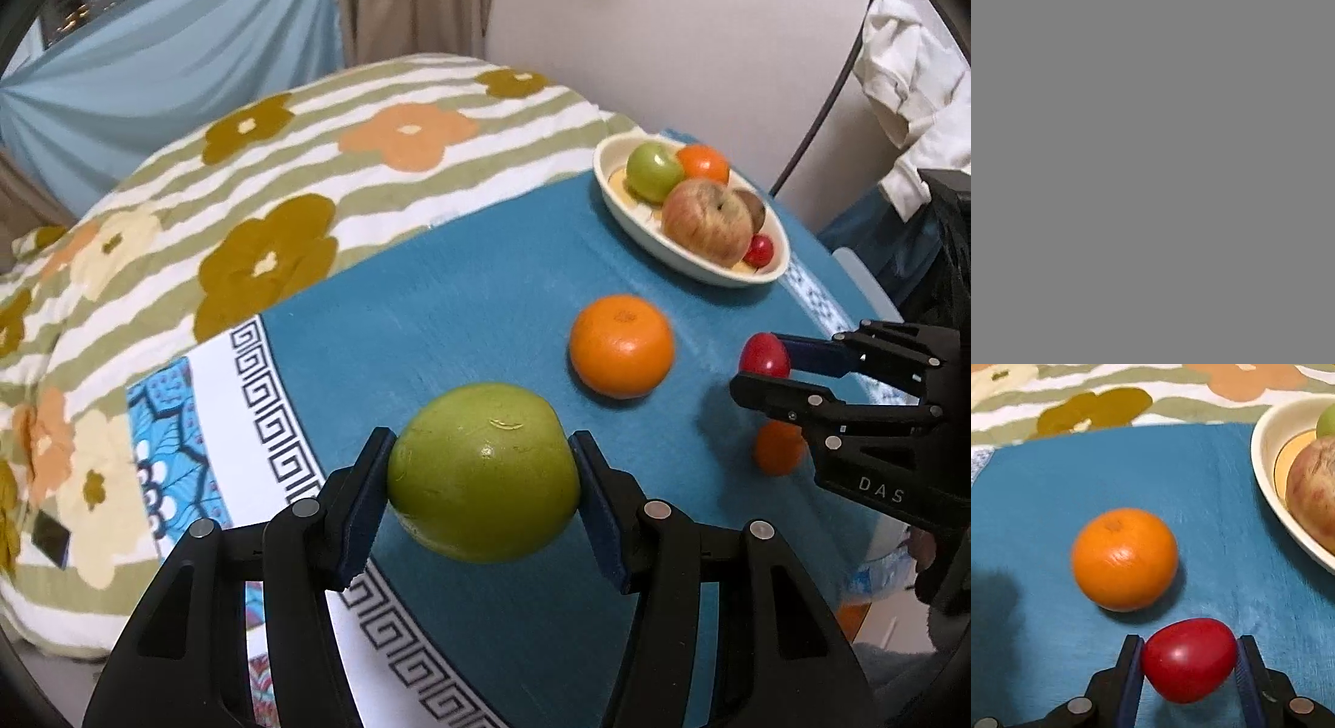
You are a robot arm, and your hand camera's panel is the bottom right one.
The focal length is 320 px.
For a two-finger grasp, how wide is the red fruit @ x=1189, y=660, in inches? Digits only. 1.3
In three-dimensional space, how far apart are the bowl @ x=1264, y=461 and the red fruit @ x=1189, y=660, in inches? Digits only. 6.0
